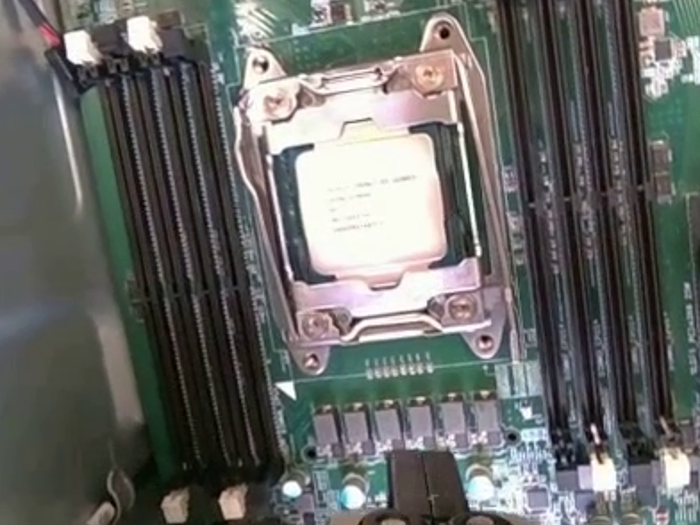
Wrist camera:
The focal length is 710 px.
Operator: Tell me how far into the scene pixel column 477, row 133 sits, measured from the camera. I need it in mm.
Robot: 208 millimetres
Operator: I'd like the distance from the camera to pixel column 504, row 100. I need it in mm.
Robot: 206 millimetres
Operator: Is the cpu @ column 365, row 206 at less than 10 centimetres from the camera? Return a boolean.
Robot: false
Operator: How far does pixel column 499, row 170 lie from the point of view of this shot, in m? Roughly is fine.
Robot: 0.21 metres
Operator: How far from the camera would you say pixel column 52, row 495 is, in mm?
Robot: 204 millimetres
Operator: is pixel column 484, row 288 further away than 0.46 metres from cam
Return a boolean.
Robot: false
